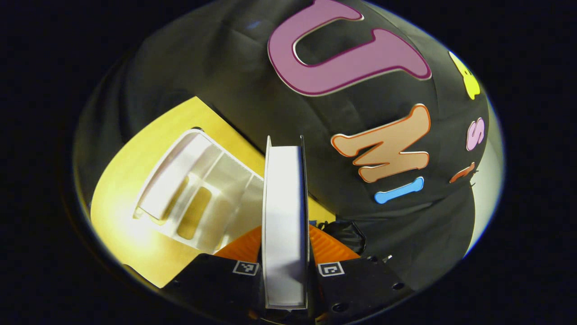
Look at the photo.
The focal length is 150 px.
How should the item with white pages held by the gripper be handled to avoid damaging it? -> Grip gently and keep it closed.
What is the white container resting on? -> The white container is on a yellow surface.
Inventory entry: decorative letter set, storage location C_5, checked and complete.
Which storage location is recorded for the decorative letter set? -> Location C_5
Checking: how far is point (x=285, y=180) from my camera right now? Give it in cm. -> 12.5 cm
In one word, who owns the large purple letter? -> Unknown
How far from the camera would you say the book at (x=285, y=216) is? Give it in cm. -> 10.7 cm
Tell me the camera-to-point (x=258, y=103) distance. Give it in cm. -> 34.8 cm
